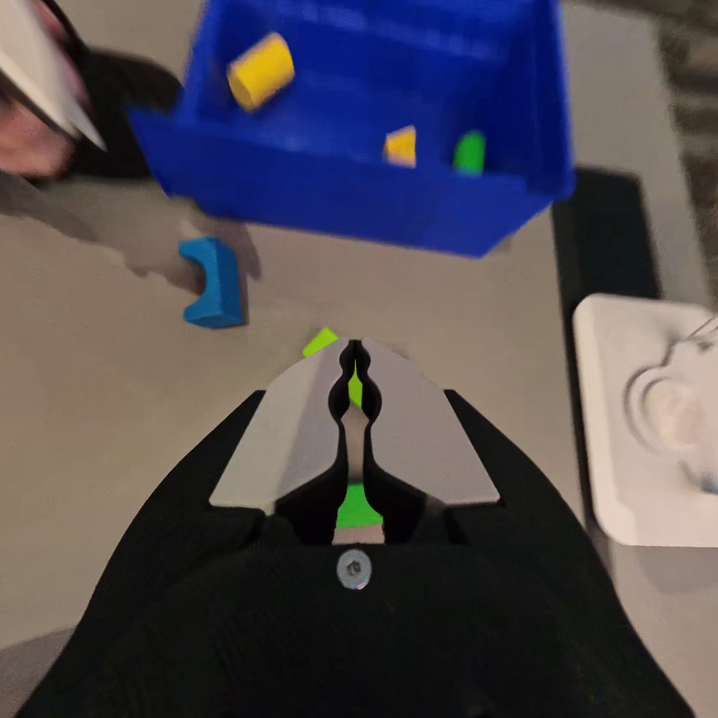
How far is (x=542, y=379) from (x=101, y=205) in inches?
16.85

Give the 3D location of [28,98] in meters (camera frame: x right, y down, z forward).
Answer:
(-0.099, -0.078, 0.090)

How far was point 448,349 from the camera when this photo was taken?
0.278 meters

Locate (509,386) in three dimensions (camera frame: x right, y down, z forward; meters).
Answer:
(0.139, 0.026, 0.278)

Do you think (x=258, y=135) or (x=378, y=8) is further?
(x=378, y=8)

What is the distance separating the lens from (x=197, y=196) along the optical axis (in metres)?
0.244

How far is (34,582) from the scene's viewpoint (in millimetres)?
202

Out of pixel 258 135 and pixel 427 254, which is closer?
pixel 258 135

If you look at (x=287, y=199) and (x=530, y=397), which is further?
(x=530, y=397)

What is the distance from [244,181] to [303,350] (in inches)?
5.18

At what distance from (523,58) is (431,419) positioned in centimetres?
36.2

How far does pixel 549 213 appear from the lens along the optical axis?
326mm

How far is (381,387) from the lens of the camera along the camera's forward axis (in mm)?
97

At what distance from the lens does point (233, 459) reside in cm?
7.4

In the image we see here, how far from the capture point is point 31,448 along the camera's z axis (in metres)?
0.219

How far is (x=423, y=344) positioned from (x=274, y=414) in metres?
0.209

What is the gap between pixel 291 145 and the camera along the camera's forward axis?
184mm
